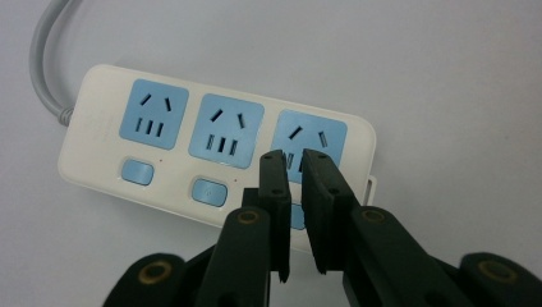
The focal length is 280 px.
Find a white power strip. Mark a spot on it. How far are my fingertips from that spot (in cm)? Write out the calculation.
Where the fingertips would meet: pixel (294, 172), depth ≈ 11.4 cm
White power strip: pixel (170, 137), depth ≈ 14.8 cm
Ahead = object depth − fingertip depth = 14.8 − 11.4 = 3.4 cm
Right of the fingertips ≈ -6.3 cm
Down from the fingertips ≈ -1.6 cm
Straight-line distance = √(ahead² + right² + down²) = √(3.4² + (-6.3)² + (-1.6)²) = 7.3 cm
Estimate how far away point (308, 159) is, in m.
0.10
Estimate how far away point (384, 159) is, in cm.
16.1
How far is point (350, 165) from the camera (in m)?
0.13
